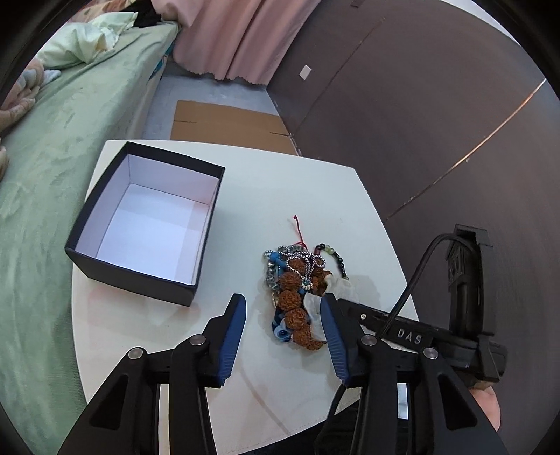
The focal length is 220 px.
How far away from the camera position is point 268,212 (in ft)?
0.84

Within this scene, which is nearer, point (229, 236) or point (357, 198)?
point (229, 236)

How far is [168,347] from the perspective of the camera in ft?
0.47

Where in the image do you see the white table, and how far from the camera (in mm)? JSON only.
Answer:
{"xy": [280, 195], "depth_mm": 278}

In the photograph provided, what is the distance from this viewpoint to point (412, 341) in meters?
0.12

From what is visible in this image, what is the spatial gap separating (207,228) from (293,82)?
139.4 centimetres

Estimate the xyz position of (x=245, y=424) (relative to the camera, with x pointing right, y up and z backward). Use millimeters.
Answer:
(-31, -156, -136)

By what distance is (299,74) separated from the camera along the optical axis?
3.391 ft

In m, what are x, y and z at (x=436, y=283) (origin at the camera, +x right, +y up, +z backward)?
(0.482, -0.124, -0.534)

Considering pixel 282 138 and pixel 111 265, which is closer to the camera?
pixel 111 265

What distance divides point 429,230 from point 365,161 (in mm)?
365

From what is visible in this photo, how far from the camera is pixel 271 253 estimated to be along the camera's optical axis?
0.22 meters

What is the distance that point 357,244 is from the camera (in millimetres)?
302

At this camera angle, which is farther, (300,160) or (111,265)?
(300,160)

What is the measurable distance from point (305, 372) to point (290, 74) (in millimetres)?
1562

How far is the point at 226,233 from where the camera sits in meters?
0.22

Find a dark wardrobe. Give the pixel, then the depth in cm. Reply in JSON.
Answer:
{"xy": [420, 122], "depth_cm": 52.5}

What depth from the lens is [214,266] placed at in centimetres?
19.7

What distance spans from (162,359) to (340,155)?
959 millimetres
